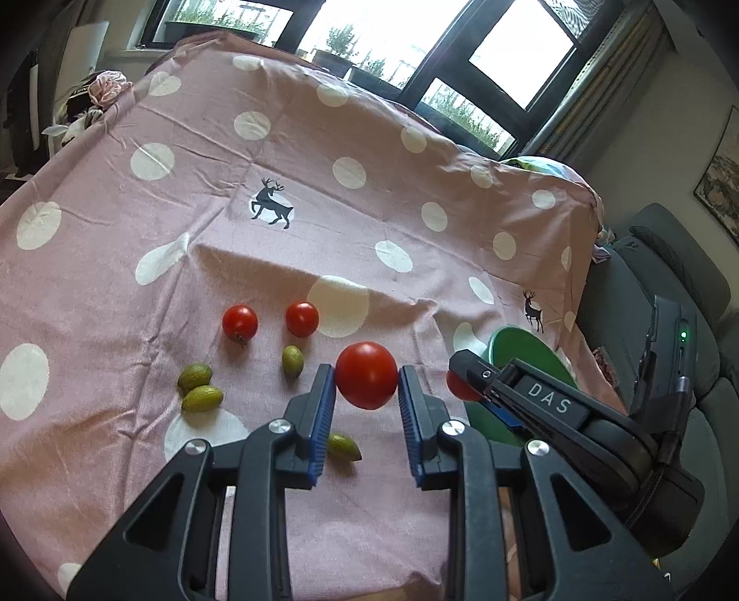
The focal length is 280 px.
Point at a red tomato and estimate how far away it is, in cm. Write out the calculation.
Location: (366, 375)
Opposite edges: (343, 398), (389, 352)
Span in pixels = √((389 - 343)² + (398 - 352)²) = 65 px
Real span ≈ 2.7 cm
Distance = focal length · real span / span in pixels = 280 · 2.7 / 65 = 11.6 cm
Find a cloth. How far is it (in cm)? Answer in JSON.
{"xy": [323, 185], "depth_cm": 43.4}
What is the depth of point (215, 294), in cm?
22.5
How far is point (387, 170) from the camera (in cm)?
51.0
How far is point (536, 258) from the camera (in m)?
0.597
